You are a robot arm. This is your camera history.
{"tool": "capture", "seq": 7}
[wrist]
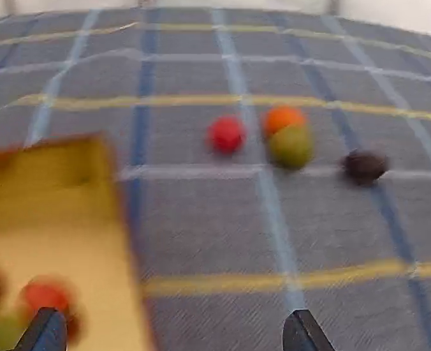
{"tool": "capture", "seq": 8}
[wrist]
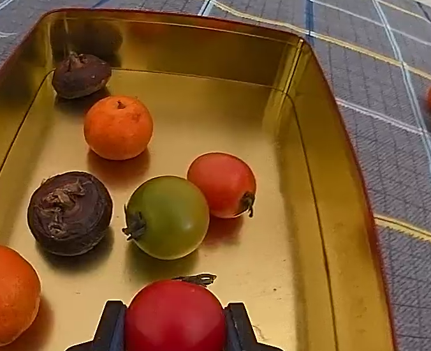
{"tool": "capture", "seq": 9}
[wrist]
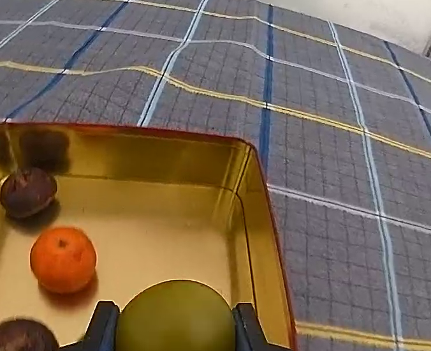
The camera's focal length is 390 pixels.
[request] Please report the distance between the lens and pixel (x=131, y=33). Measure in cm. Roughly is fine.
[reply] around 44 cm
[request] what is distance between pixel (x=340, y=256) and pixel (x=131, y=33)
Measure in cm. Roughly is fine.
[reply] around 34 cm
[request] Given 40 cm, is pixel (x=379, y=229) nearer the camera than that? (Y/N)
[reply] Y
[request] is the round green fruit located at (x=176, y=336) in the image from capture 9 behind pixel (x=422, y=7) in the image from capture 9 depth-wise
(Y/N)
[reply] N
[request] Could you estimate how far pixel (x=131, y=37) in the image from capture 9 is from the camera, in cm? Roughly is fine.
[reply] around 43 cm
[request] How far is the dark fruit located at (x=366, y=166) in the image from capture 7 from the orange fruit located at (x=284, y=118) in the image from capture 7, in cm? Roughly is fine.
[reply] around 8 cm
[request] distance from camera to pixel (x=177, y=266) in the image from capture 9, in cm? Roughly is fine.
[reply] around 23 cm
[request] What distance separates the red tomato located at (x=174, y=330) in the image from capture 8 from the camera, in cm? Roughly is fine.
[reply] around 10 cm
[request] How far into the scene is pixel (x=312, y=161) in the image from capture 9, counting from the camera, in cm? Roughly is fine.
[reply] around 33 cm
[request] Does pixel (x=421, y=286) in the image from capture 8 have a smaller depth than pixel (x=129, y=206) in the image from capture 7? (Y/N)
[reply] Y
